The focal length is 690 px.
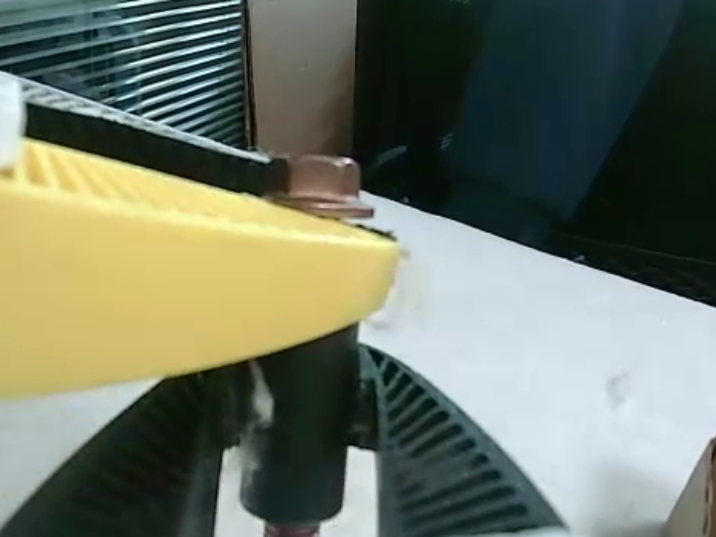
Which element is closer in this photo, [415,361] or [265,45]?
[415,361]

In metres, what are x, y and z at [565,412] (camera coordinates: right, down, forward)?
(0.099, 0.069, 0.339)

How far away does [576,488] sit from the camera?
0.298 meters

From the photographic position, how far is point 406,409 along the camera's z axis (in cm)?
11.8

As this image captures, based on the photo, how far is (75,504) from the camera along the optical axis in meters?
0.088

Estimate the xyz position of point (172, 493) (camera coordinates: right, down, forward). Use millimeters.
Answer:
(-25, 30, 94)

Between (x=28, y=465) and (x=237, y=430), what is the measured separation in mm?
183

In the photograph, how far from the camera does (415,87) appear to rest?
64.9 centimetres

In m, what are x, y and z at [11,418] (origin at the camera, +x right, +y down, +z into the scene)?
(-0.142, 0.062, 0.281)

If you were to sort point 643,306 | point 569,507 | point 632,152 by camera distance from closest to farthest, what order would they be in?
point 569,507 < point 643,306 < point 632,152

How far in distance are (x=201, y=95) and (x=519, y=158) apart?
775 millimetres

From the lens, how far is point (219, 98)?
1.172 m

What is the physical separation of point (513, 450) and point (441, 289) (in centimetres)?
12.8

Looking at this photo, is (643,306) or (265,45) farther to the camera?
(265,45)

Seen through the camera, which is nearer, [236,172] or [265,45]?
[236,172]

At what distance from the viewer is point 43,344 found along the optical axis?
0.076 meters

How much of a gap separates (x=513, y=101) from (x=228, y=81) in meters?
0.786

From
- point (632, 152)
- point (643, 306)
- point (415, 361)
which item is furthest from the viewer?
point (632, 152)

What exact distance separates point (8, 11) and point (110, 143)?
2.893ft

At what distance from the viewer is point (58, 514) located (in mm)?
86

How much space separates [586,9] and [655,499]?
1.019 feet

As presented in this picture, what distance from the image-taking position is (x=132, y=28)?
99.7 centimetres

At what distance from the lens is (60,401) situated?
0.962ft
